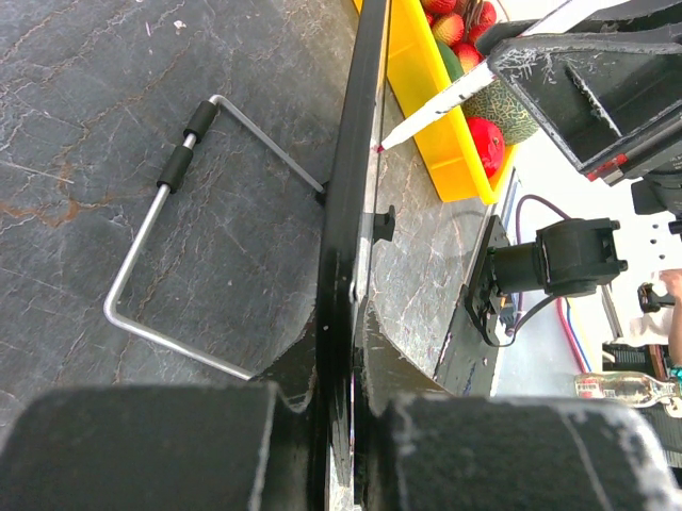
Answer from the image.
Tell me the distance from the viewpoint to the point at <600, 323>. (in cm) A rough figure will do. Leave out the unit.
110

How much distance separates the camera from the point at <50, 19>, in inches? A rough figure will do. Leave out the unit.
7

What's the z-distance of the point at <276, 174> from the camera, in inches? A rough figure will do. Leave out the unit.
11

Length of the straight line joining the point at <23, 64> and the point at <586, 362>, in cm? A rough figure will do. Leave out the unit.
106

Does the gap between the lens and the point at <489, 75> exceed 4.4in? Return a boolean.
True

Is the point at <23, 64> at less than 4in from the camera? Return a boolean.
False

